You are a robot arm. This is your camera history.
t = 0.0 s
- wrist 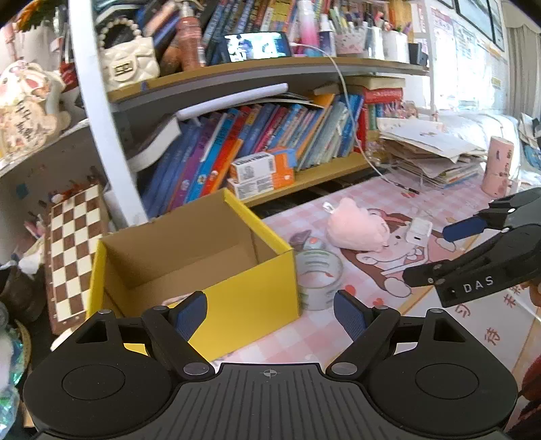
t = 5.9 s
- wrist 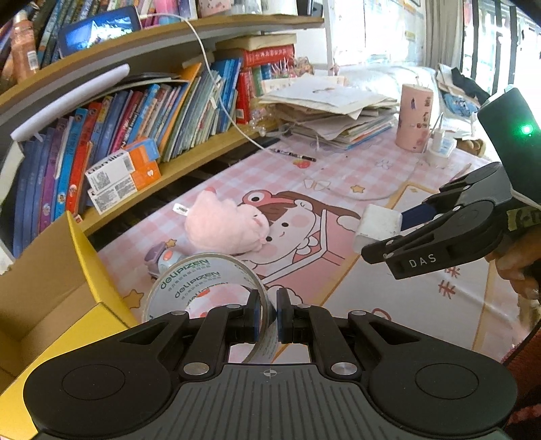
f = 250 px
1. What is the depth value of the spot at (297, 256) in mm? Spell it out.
Three hundred twenty-nine millimetres.
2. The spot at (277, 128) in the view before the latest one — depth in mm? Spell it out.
Five hundred fifty-four millimetres.
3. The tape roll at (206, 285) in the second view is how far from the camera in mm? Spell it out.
One hundred seventy-six millimetres.
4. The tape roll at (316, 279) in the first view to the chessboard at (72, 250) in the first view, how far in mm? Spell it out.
Four hundred twenty-seven millimetres.
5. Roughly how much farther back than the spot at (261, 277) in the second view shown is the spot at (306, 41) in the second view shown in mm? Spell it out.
Five hundred seventy-three millimetres.
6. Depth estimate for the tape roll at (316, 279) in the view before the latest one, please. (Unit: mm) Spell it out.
Three hundred seventy-nine millimetres.
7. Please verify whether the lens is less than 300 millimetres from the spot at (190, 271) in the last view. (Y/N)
Y.
